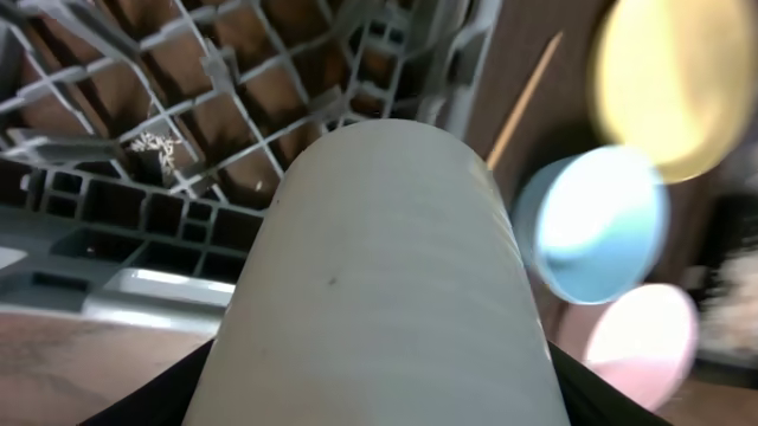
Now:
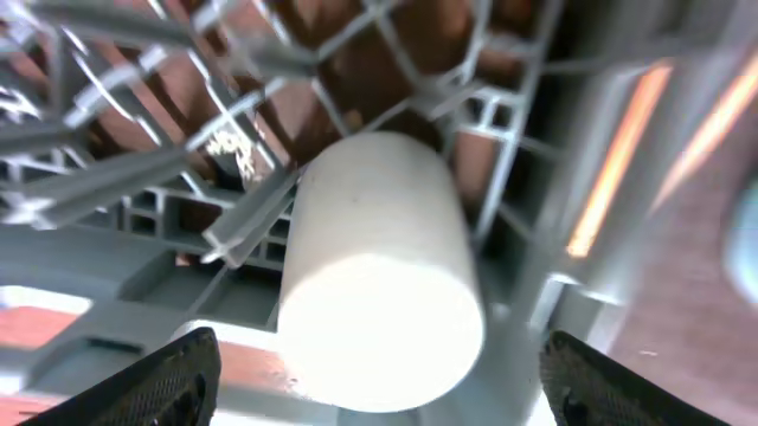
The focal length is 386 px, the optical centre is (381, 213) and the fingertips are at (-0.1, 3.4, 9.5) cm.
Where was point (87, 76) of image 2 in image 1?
[37, 72]
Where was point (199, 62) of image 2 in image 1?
[141, 73]
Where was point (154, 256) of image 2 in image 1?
[75, 230]
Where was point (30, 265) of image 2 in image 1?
out of view
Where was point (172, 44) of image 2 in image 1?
[122, 56]
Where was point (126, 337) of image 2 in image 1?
[71, 274]
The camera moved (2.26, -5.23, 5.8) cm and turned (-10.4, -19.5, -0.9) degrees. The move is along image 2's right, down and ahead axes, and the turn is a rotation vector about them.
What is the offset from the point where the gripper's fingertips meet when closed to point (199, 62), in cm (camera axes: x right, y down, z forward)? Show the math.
In image 1: (141, 73)
Lens distortion: small
Without the rotation = (141, 73) rotated by (10.4, 19.5, 0.9) degrees = (288, 11)
Parallax in x = 288 - 199 = 89 px
Pixels from centre = 288 - 381 = -93 px
Depth = (focal length × move right - pixels from centre × move ahead) / parallax = (386 × 2.26 - (-93) × 5.8) / 89 = (872.36 - (-539.4)) / 89 = 1411.76 / 89 = 15.9 cm
Right of the camera = (x - centre x) × depth / focal length = (199 - 381) × 15.9 / 386 = -7.5 cm
Down from the camera = (y - centre y) × depth / focal length = (62 - 213) × 15.9 / 386 = -6.2 cm
Offset = (right, down, depth) - fingertips = (-7.5, -6.2, 15.9) - (-0.1, 3.4, 9.5) = (-7.4, -9.6, 6.4) cm
Would the fingertips close on that exact spot? no
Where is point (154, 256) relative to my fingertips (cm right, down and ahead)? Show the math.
In image 1: (75, 230)
Lens distortion: small
Without the rotation = (75, 230) rotated by (10.4, 19.5, 0.9) degrees = (248, 159)
Parallax in y = 159 - 256 = -97 px
Pixels from centre = 159 - 213 = -54 px
Depth = (focal length × move down - pixels from centre × move ahead) / parallax = (386 × (-5.23) - (-54) × 5.8) / (-97) = (-2018.78 - (-313.2)) / (-97) = -1705.58 / (-97) = 17.6 cm
Right of the camera ≈ -10.5 cm
Down from the camera ≈ 2.0 cm
Offset = (right, down, depth) - fingertips = (-10.5, 2.0, 17.6) - (-0.1, 3.4, 9.5) = (-10.4, -1.4, 8.1) cm
Would the fingertips close on that exact spot? no
